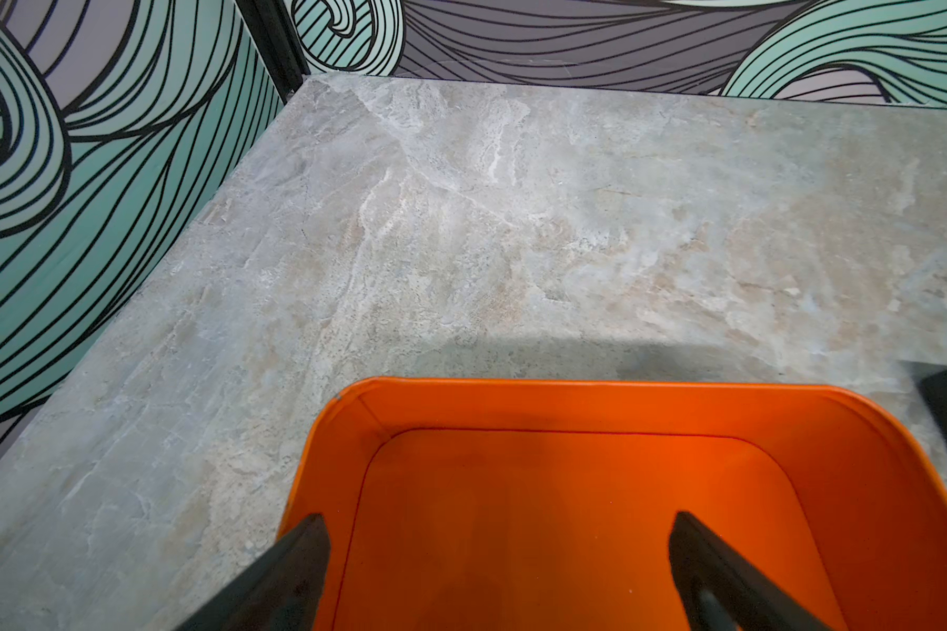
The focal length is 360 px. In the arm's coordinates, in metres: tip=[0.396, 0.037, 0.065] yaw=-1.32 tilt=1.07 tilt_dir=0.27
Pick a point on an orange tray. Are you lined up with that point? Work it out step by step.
Orange tray: at (500, 498)
Where the gripper would land if lowered straight down: (499, 548)
Gap right in the image: about 0.000 m
Gap up in the image: about 0.017 m
Image right, in the arm's axes = (cos(yaw), sin(yaw)) = (cos(-1.32), sin(-1.32)) = (0.248, -0.969)
Image up, in the arm's axes = (-sin(yaw), cos(yaw)) = (0.969, 0.248)
Move = gap right * image right + gap up * image up = 0.000 * (0.248, -0.969) + 0.017 * (0.969, 0.248) = (0.016, 0.004) m
Goal = tip + move = (0.396, 0.037) + (0.016, 0.004) = (0.412, 0.041) m
Distance to move = sqrt(0.016^2 + 0.004^2) = 0.016 m
Lined up (within 0.02 m)? 0.016 < 0.02, so yes
